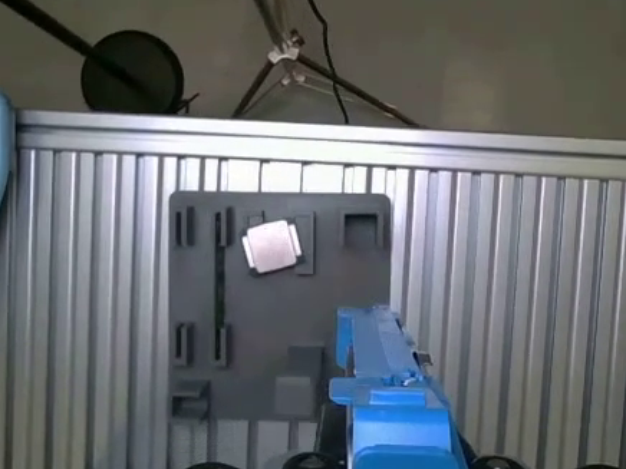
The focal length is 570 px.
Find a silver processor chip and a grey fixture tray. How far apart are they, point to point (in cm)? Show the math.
Silver processor chip: at (270, 243), depth ≈ 51.9 cm
Grey fixture tray: at (254, 336), depth ≈ 53.0 cm
Difference in the image plane ≈ 8.8 cm
Depth difference = 53.0 - 51.9 = 1.1 cm
Total distance = sqrt(difference in the image plane^2 + depth difference^2) = sqrt(8.8^2 + 1.1^2) = 8.9 cm
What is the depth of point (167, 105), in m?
1.256
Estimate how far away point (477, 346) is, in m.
0.542
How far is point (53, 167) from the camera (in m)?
0.538
